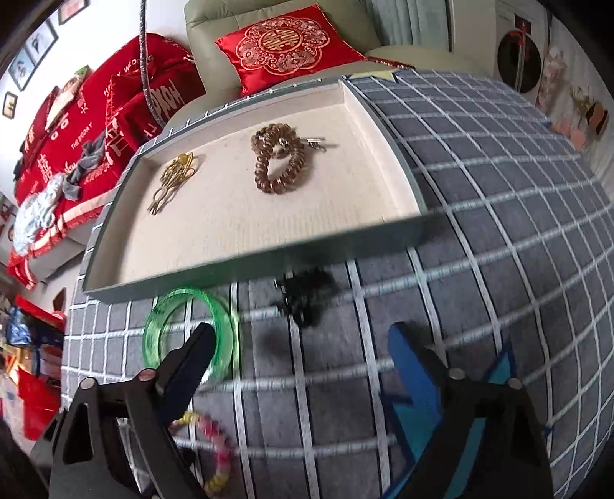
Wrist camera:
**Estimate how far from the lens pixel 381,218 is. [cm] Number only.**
14.8

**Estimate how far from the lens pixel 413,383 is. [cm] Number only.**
7.7

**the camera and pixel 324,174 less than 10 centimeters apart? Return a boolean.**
false

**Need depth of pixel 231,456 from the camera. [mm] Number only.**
101

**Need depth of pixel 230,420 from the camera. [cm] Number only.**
11.3

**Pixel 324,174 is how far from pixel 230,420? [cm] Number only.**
18.6

